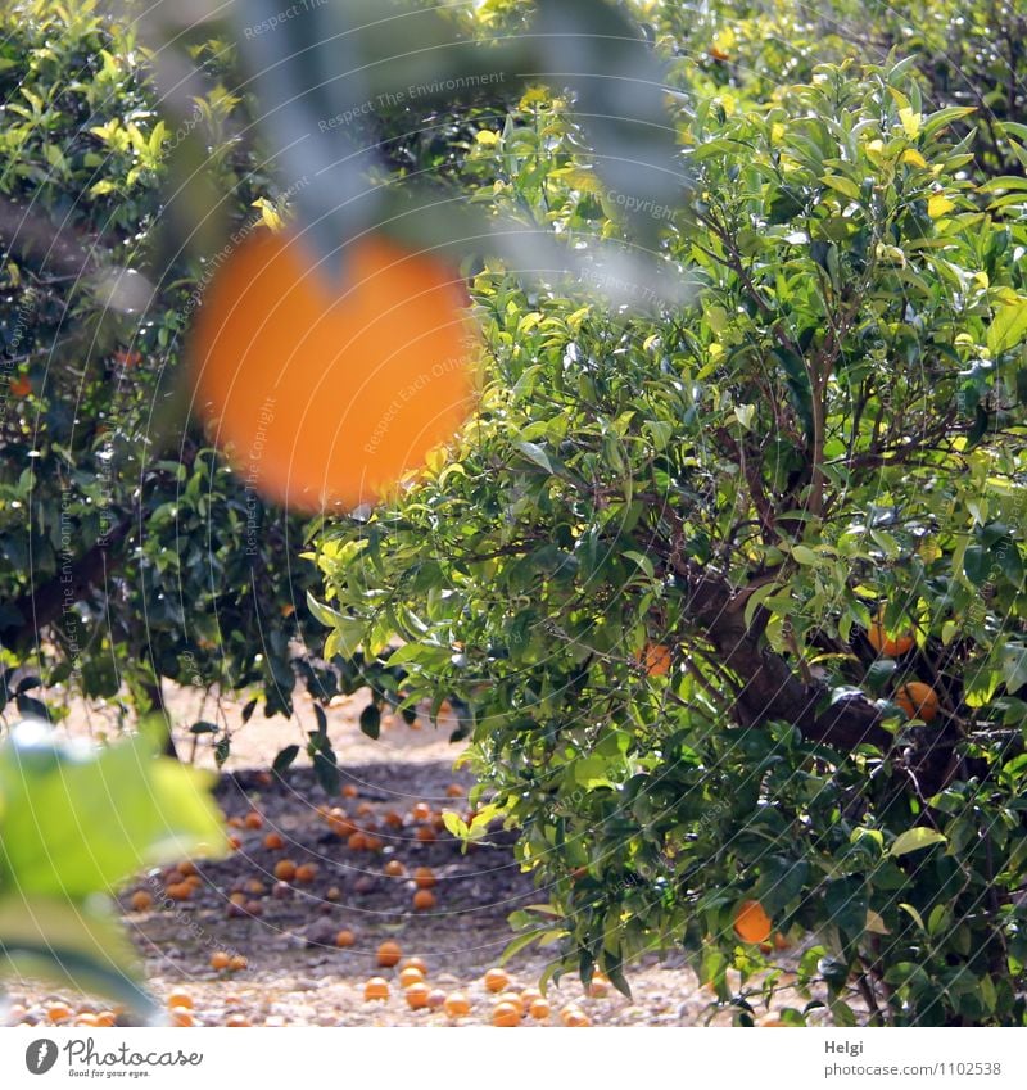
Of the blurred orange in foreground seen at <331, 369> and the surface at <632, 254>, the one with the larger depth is the blurred orange in foreground seen at <331, 369>.
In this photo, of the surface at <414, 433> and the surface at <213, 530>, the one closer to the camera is the surface at <414, 433>.
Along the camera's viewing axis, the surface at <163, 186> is 54.9 cm out.
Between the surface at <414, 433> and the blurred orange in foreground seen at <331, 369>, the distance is 4.2 cm.
